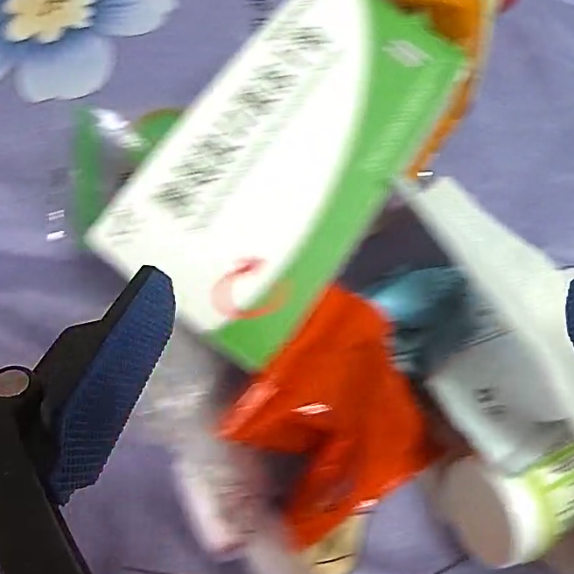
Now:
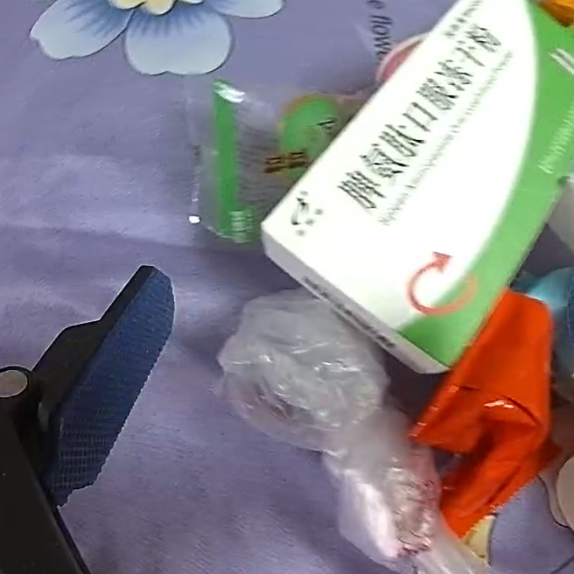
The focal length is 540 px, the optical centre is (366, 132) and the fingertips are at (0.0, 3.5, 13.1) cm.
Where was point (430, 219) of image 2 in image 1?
[241, 224]
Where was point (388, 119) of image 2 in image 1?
[203, 129]
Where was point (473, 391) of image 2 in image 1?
[287, 393]
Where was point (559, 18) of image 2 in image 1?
[403, 7]
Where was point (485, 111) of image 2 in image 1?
[307, 112]
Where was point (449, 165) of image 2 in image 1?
[265, 170]
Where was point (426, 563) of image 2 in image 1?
[247, 559]
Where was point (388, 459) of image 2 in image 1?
[208, 457]
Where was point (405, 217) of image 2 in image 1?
[217, 223]
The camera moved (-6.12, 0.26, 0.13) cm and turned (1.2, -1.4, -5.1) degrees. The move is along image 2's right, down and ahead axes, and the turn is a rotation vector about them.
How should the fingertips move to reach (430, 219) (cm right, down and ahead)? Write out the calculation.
In image 1: (241, 224)
Lens distortion: small
Corrected for the turn = (241, 224) rotated by (-1.2, 1.4, 5.1) degrees = (246, 224)
Disparity in x = 246 - 430 = -184 px
Pixels from centre = 246 - 366 = -120 px
Depth = (focal length × move right - pixels from centre × move ahead) / disparity = (540 × (-6.12) - (-120) × 0.13) / (-184) = (-3304.8 - (-15.6)) / (-184) = -3289.2 / (-184) = 17.9 cm
Right of the camera = (x - centre x) × depth / focal length = (430 - 366) × 17.9 / 540 = 2.1 cm
Down from the camera = (y - centre y) × depth / focal length = (219 - 132) × 17.9 / 540 = 2.9 cm
From the fingertips = (right, down, depth) - fingertips = (2.1, 2.9, 17.9) - (0.0, 3.5, 13.1) = (2.1, -0.6, 4.8) cm
Between the fingers? no
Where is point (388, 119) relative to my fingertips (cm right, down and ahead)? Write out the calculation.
In image 1: (203, 129)
Lens distortion: small
Corrected for the turn = (203, 129) rotated by (-1.2, 1.4, 5.1) degrees = (218, 126)
Disparity in x = 218 - 388 = -170 px
Pixels from centre = 218 - 366 = -148 px
Depth = (focal length × move right - pixels from centre × move ahead) / disparity = (540 × (-6.12) - (-148) × 0.13) / (-170) = (-3304.8 - (-19.24)) / (-170) = -3285.56 / (-170) = 19.3 cm
Right of the camera = (x - centre x) × depth / focal length = (388 - 366) × 19.3 / 540 = 0.8 cm
Down from the camera = (y - centre y) × depth / focal length = (119 - 132) × 19.3 / 540 = -0.5 cm
From the fingertips = (right, down, depth) - fingertips = (0.8, -0.5, 19.3) - (0.0, 3.5, 13.1) = (0.8, -4.0, 6.2) cm
Between the fingers? no
